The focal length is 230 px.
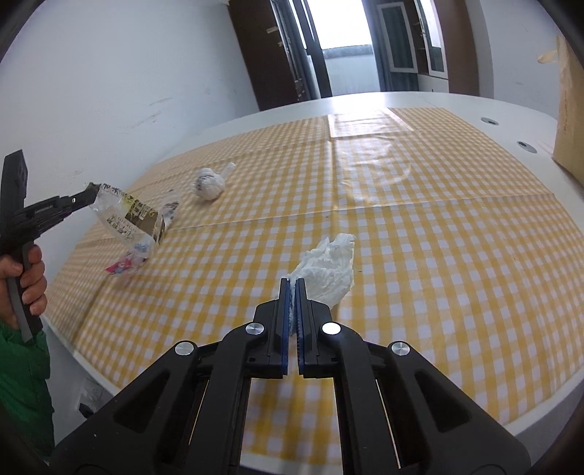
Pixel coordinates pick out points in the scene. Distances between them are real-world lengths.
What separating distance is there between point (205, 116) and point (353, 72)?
8.766 feet

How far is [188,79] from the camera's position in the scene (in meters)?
1.109

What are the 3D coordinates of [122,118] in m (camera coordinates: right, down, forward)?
(-0.752, -0.511, 0.699)

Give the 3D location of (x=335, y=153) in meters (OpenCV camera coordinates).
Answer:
(0.089, -0.152, 0.411)

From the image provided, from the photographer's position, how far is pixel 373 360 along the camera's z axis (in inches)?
2.62

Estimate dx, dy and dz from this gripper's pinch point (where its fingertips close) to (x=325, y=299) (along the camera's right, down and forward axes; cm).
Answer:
(2.2, 0.7, 0.9)

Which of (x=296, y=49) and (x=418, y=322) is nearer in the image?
(x=418, y=322)

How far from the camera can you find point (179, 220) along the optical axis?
0.372 meters

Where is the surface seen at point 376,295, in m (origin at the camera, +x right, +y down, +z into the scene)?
(0.075, 0.055, 0.179)

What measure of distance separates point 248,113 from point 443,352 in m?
2.280

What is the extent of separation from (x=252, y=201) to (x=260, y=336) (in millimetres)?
294

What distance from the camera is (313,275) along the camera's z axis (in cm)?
14.2

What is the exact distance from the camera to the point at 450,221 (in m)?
0.213

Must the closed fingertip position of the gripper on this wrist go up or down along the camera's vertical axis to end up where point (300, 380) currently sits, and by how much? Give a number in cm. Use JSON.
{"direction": "down", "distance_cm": 7.4}

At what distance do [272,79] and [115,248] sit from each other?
2.274m

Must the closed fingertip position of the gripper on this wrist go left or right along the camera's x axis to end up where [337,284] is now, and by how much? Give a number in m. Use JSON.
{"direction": "right", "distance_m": 0.030}

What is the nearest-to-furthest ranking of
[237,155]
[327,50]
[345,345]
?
[345,345]
[237,155]
[327,50]

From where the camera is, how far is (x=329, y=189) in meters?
0.322

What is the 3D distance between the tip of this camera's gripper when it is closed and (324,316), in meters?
0.040

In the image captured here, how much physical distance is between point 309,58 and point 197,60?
2.080 meters

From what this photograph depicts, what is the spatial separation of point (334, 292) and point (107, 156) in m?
1.000

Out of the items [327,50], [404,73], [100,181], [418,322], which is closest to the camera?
[418,322]

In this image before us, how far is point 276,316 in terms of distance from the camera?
9.3 centimetres

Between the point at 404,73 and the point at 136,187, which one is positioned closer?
the point at 136,187

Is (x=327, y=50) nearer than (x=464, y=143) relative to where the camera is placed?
No

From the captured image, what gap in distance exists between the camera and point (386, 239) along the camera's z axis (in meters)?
0.223

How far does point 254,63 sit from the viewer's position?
184.3 cm
